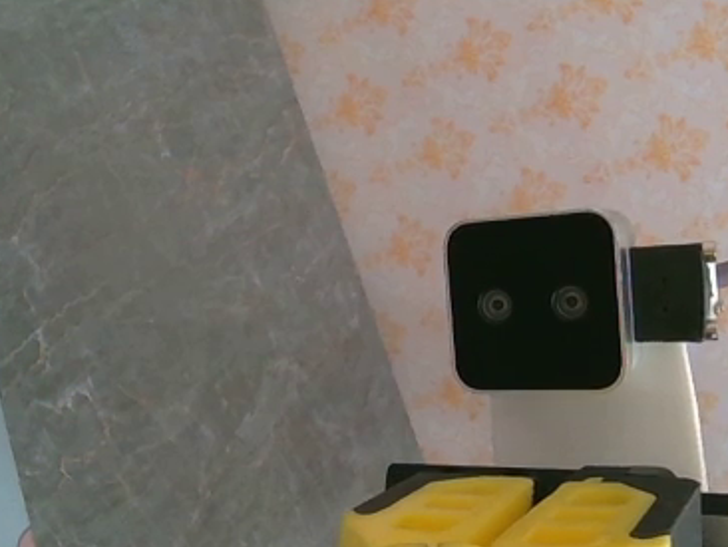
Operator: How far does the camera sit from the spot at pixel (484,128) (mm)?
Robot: Roughly 700 mm.
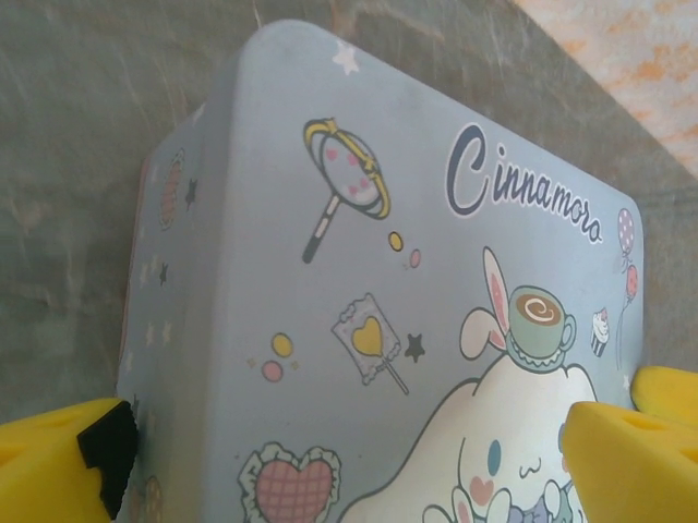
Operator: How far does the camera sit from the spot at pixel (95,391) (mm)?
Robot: Roughly 117 mm.
